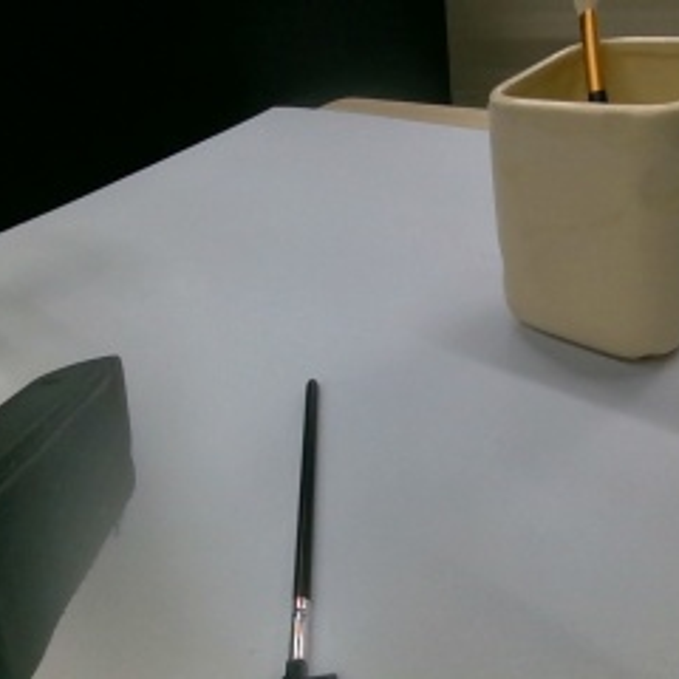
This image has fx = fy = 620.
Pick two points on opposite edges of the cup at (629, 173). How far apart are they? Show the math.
Actual span ≈ 13.6 cm
Endpoints: (629, 38), (629, 357)
Span in pixels = 357 - 38 = 319 px
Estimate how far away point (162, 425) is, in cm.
29.2
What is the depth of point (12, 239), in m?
0.547
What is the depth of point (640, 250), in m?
0.220
